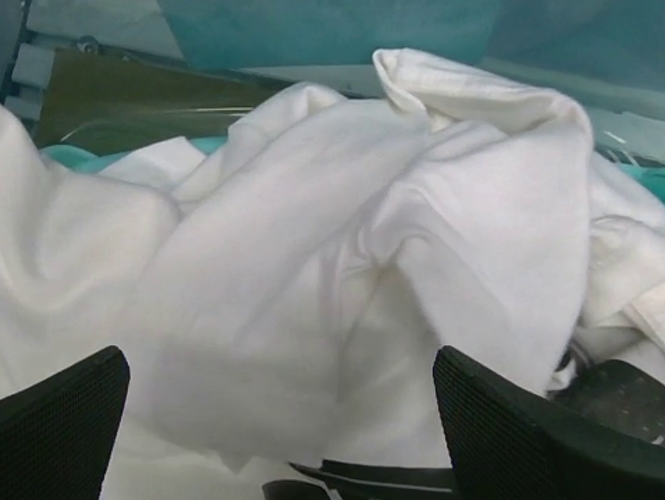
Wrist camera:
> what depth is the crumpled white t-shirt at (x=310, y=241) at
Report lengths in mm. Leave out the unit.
169
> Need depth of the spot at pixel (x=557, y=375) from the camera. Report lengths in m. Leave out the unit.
0.176
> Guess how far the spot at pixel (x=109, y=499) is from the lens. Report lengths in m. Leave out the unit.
0.177
